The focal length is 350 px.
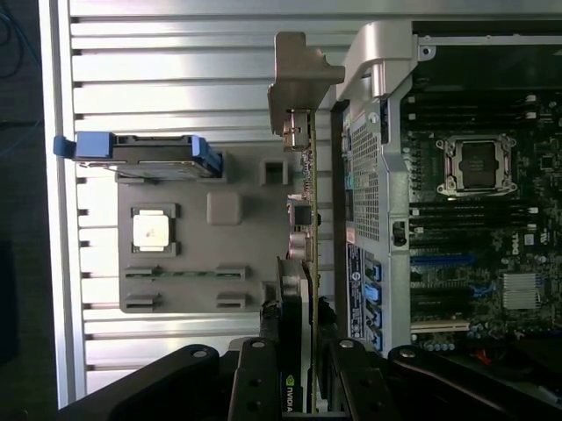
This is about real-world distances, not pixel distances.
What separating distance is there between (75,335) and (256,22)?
1.515 feet

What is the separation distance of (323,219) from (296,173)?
0.225 feet

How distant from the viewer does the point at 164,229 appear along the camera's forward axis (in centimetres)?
41.5

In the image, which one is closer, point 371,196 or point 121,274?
point 371,196

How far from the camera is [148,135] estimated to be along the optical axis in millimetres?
437

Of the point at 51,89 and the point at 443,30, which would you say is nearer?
the point at 443,30

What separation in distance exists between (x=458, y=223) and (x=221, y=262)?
0.982 ft

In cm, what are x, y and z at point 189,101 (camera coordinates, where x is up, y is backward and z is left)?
(14.3, -43.5, 11.5)

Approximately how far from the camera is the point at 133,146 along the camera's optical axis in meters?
0.281

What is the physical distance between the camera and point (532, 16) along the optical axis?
1.429 ft

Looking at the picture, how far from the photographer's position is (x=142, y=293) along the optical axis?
43.2 cm

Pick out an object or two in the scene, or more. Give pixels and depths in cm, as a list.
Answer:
- gpu [305, 210]: 14.8 cm

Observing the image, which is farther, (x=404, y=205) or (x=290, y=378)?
(x=404, y=205)

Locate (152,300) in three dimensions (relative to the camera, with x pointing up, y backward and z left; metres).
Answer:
(-0.103, -0.411, 0.152)

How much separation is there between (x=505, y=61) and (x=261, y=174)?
26.2cm

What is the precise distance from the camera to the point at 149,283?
432 mm

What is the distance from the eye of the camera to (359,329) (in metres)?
0.425

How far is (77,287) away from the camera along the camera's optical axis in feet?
1.435
